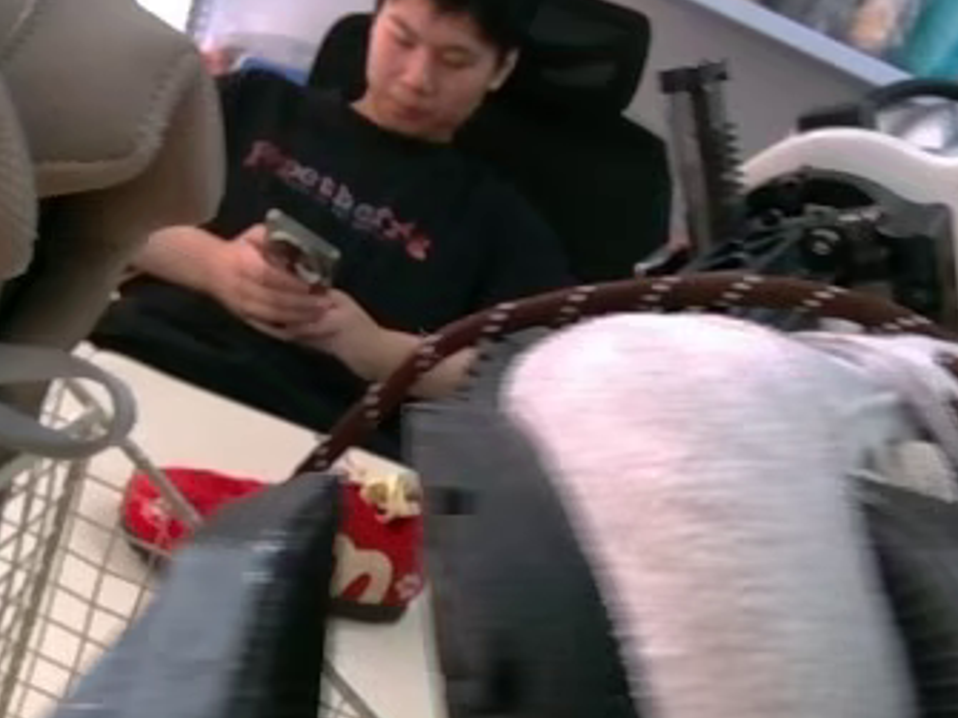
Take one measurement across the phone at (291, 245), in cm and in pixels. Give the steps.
Physical span ≈ 7.3 cm
Endpoints: (268, 229), (333, 275)
Span in the image = √((333 − 268)² + (275 − 229)²) = 80 px
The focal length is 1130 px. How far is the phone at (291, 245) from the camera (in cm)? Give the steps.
Distance from the camera = focal length × physical span ÷ span in the image = 1130 × 7.3 ÷ 80 = 103.1 cm
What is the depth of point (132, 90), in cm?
18.8
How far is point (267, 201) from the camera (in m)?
1.238
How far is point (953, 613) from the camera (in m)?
0.067
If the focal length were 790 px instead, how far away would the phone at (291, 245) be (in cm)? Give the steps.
Distance from the camera = focal length × physical span ÷ span in the image = 790 × 7.3 ÷ 80 = 72.1 cm
